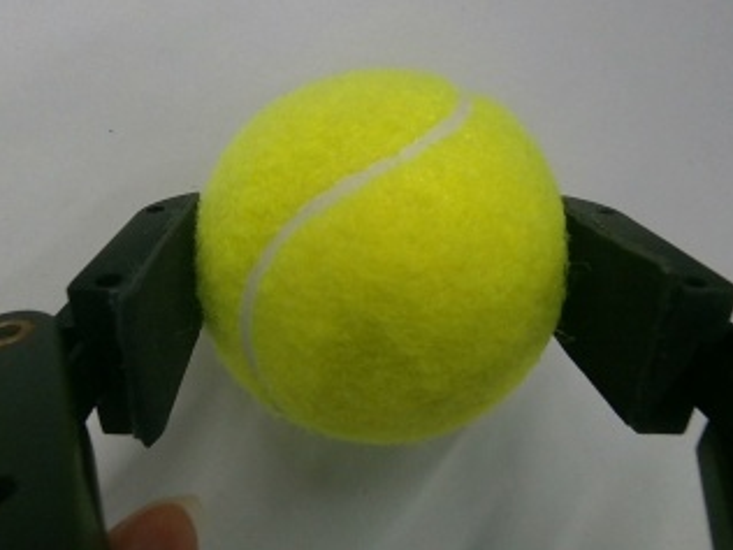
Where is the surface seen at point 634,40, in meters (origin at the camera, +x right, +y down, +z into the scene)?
(0.093, -0.082, 0.179)

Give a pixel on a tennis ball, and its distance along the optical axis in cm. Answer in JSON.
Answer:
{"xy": [379, 254], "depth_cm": 5.9}

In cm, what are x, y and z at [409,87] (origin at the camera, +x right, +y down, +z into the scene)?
(0.6, -2.5, 6.8)

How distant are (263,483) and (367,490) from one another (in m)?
0.023

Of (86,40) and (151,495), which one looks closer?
(151,495)

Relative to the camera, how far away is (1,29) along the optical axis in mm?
128

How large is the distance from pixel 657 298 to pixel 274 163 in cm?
6.1

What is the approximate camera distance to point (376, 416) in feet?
0.219

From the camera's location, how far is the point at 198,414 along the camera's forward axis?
107mm

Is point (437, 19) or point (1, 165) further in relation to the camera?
point (437, 19)

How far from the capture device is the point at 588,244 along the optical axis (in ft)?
0.312

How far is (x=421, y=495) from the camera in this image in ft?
0.368

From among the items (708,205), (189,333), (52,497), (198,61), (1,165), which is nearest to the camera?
(52,497)

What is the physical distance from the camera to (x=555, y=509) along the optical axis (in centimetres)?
11.8

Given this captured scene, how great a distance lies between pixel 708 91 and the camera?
0.179 meters

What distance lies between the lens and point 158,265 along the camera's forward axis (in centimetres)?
8.0

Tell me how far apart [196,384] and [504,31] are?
145 millimetres

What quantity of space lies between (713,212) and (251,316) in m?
0.157
